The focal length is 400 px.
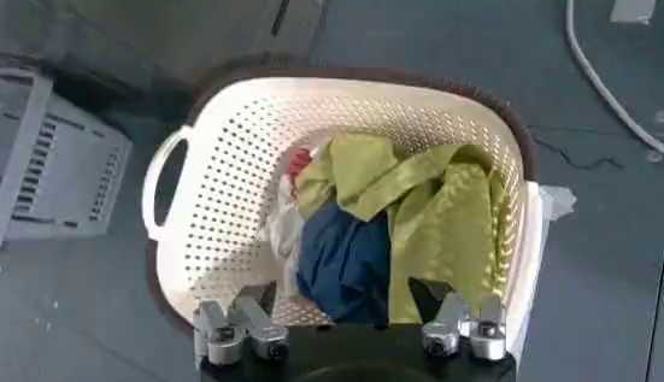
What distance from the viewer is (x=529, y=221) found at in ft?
1.129

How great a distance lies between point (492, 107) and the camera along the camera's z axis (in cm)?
37.8

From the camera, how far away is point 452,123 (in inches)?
16.37

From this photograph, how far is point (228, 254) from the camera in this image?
550mm

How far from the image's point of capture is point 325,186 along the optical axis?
0.535 metres

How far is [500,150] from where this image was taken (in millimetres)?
386

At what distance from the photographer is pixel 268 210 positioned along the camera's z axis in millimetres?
594

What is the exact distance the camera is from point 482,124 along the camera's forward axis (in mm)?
391

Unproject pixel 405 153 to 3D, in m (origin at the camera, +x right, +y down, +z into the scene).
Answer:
(0.090, -0.046, 0.492)

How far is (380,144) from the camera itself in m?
0.481
